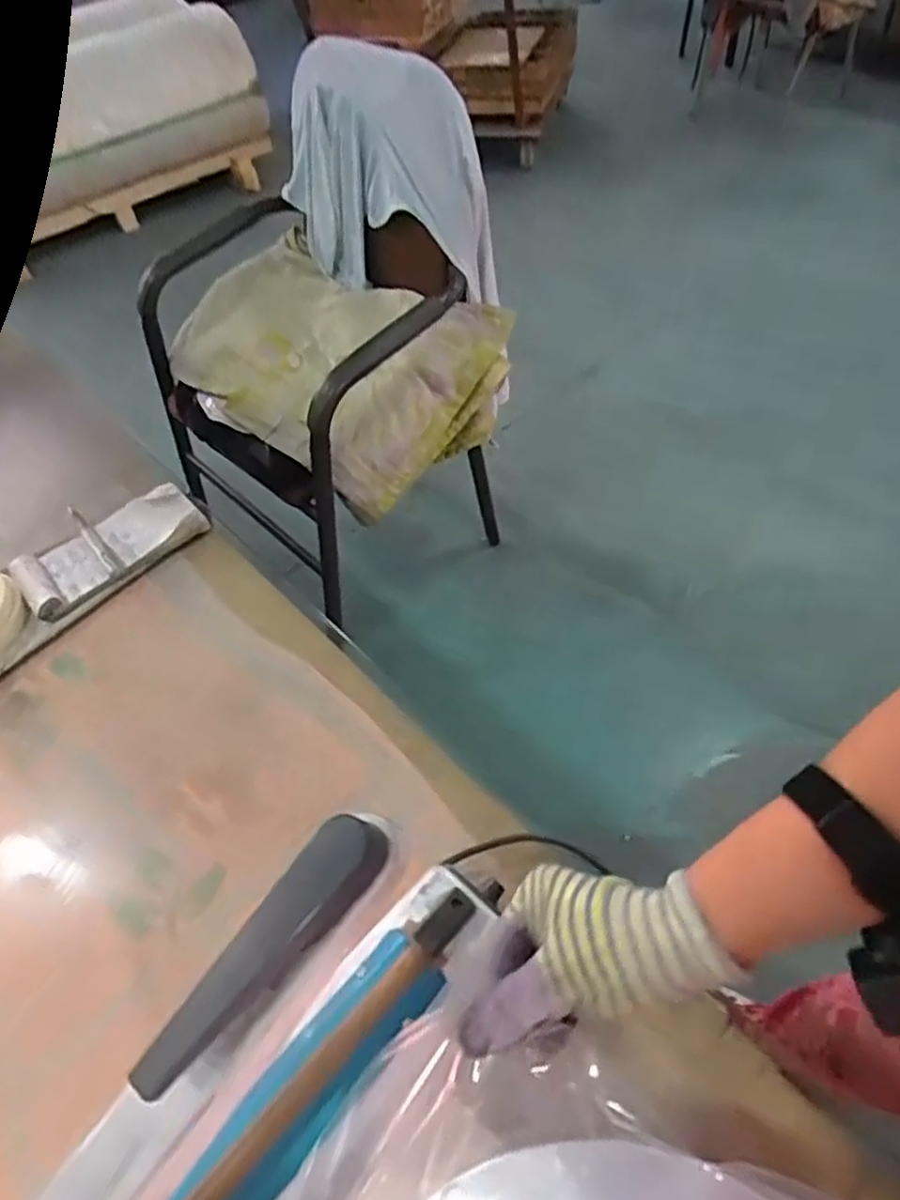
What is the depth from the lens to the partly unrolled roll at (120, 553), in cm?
74.0
